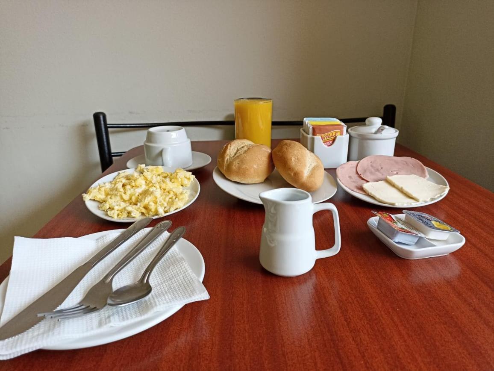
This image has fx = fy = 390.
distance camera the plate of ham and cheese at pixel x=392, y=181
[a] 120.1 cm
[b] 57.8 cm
[b] 57.8 cm
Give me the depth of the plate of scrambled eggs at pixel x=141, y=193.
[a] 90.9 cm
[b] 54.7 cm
[b] 54.7 cm
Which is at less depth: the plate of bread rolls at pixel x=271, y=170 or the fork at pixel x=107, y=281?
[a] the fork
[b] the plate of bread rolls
[a] the fork
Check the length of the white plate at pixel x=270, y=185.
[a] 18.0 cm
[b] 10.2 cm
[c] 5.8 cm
[a] 18.0 cm
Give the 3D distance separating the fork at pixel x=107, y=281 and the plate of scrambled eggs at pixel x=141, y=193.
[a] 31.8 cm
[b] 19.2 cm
[b] 19.2 cm
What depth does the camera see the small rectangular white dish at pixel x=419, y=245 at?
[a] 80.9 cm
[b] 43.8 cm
[b] 43.8 cm
